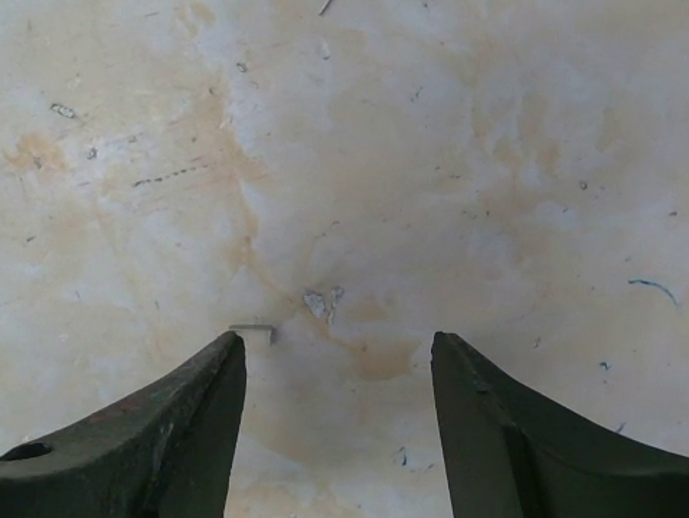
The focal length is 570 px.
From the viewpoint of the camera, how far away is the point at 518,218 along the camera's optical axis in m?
0.161

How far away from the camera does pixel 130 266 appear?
0.530ft

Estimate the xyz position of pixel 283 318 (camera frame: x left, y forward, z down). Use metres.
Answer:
(0.018, 0.166, 0.017)

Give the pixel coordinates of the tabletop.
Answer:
[500, 133]

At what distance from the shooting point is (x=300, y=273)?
163 millimetres

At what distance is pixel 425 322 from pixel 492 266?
0.083 ft

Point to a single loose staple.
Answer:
[252, 329]

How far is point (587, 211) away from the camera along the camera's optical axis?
0.527ft

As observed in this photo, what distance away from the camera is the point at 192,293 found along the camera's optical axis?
164 millimetres

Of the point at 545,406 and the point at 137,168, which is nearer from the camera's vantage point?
the point at 545,406

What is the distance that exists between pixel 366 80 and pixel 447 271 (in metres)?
0.058

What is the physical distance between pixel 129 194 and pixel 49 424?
7.7 centimetres

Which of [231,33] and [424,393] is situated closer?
[231,33]

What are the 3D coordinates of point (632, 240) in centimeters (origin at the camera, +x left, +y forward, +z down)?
(-8.4, 16.3, -0.5)

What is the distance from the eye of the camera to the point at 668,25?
14.9cm

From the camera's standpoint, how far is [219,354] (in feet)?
0.404

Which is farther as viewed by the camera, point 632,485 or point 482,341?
point 482,341

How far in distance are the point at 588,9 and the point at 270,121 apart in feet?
0.295

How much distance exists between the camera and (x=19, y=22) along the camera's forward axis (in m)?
0.146
